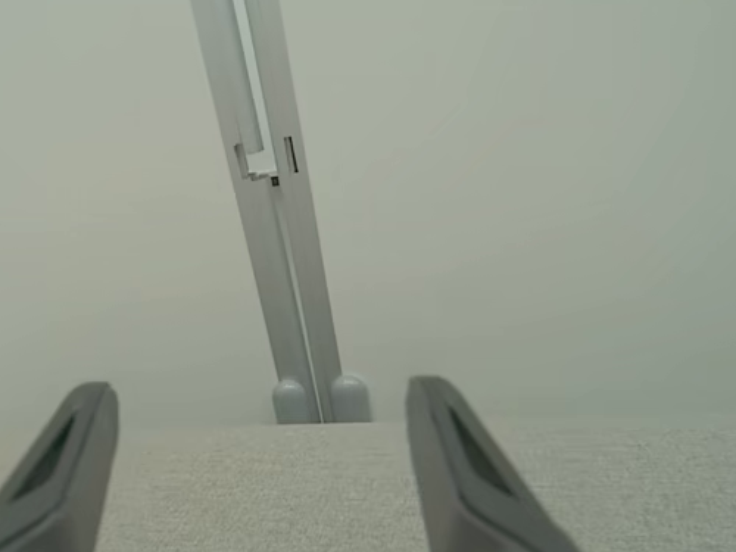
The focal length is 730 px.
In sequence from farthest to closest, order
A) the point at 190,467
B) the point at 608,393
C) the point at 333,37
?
the point at 608,393, the point at 333,37, the point at 190,467

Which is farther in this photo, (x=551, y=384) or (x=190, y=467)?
(x=551, y=384)

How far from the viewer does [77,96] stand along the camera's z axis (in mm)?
726

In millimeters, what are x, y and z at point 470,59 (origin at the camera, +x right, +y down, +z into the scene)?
(85, -186, 673)

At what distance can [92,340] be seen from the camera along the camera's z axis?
824 millimetres

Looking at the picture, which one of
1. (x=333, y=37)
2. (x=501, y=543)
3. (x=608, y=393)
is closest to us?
(x=501, y=543)

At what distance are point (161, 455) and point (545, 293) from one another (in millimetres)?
427

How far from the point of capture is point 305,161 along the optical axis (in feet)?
2.37

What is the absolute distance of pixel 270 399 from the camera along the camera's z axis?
0.82 metres

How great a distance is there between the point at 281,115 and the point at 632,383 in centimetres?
43.0

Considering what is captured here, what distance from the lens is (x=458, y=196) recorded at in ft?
2.35

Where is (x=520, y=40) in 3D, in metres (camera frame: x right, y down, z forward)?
(0.125, -0.197, 0.663)

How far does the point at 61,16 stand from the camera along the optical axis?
69.8cm

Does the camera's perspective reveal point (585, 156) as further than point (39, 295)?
No

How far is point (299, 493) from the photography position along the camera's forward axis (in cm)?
38.3

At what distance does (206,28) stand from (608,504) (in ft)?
1.80

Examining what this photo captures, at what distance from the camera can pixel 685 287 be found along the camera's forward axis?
719mm

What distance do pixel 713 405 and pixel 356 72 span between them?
46.4 cm

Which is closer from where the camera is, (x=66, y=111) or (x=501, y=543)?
(x=501, y=543)

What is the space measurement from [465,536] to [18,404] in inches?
36.29

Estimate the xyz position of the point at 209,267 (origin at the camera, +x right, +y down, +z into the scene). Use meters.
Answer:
(-0.170, -0.010, 0.773)

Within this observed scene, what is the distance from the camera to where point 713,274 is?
0.71 metres

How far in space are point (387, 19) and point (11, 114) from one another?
40.2cm
